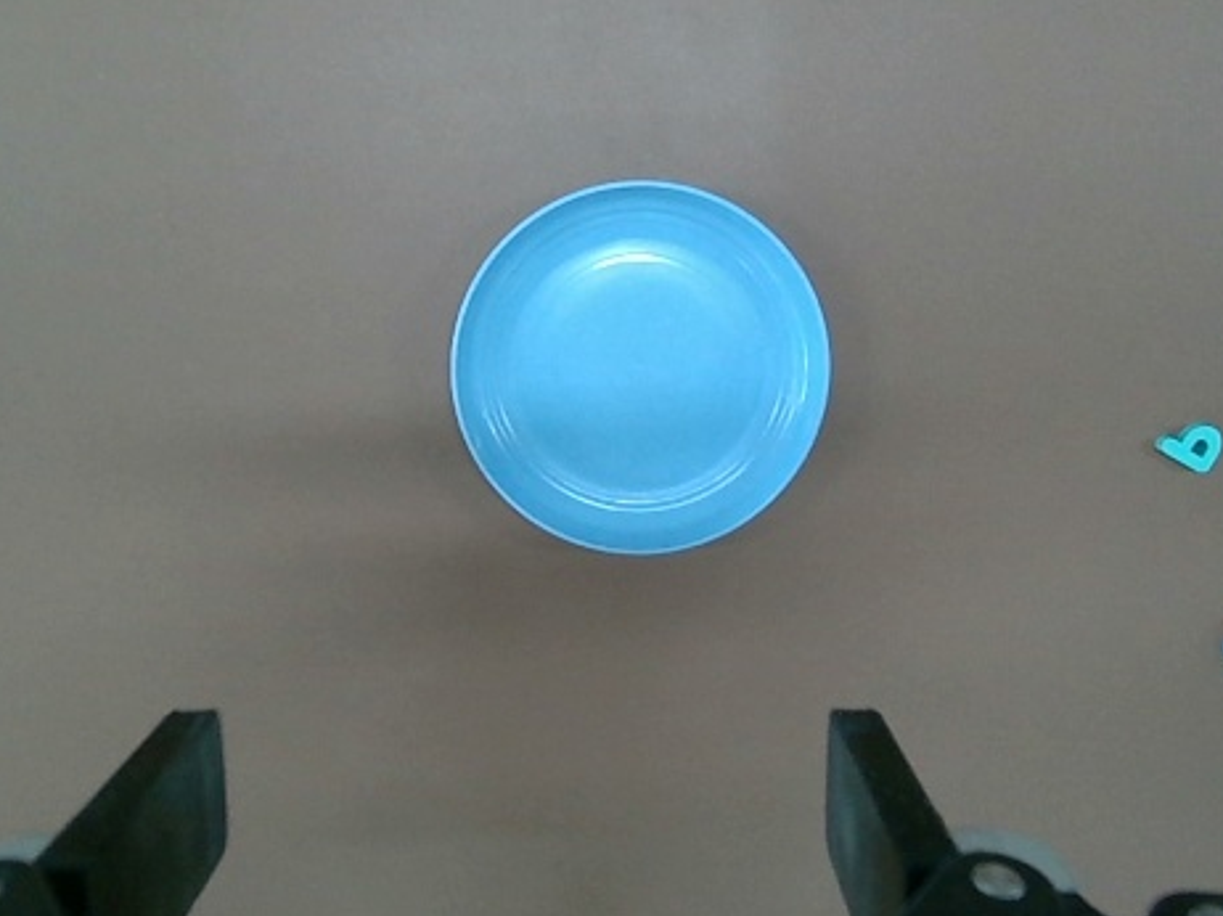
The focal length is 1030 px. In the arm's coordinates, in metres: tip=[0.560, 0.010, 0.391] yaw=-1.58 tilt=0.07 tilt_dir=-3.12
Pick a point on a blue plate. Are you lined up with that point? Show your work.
Blue plate: pixel (639, 366)
Spot straight below the gripper: (572, 346)
Gap right in the picture ~ 0.035 m
Gap up in the picture ~ -0.012 m
Picture right, in the arm's axes = (cos(yaw), sin(yaw)) = (cos(-1.58), sin(-1.58)) = (-0.009, -1.000)
Picture up, in the arm's axes = (-sin(yaw), cos(yaw)) = (1.000, -0.009)
Move = gap right * picture right + gap up * picture up = 0.035 * (-0.009, -1.000) + (-0.012) * (1.000, -0.009) = (-0.012, -0.035) m
New position = tip + move = (0.560, 0.010) + (-0.012, -0.035) = (0.548, -0.025) m
Length of the move = sqrt((-0.012)**2 + (-0.035)**2) = 0.037 m
Lined up (within 0.02 m)? 0.037 >= 0.02, so no
